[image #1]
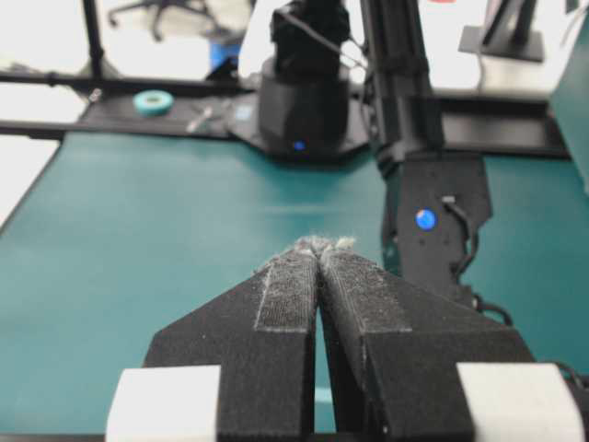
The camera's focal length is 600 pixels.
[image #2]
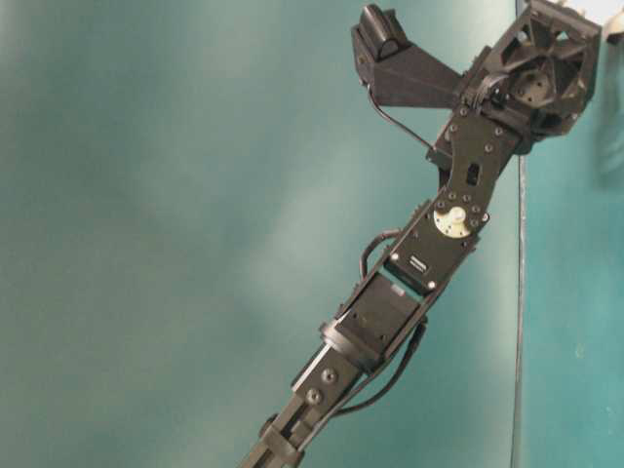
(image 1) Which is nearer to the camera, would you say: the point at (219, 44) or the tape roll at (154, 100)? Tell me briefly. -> The tape roll at (154, 100) is nearer.
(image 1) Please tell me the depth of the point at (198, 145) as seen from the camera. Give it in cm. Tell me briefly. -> 75.8 cm or so.
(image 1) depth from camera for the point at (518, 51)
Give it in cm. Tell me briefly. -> It's 116.8 cm away.
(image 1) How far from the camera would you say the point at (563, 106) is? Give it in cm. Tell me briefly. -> Its depth is about 86.0 cm.
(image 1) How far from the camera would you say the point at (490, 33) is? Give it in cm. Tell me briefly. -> 106.8 cm or so.
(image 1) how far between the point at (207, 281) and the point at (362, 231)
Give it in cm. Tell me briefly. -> I'd say 17.9 cm.
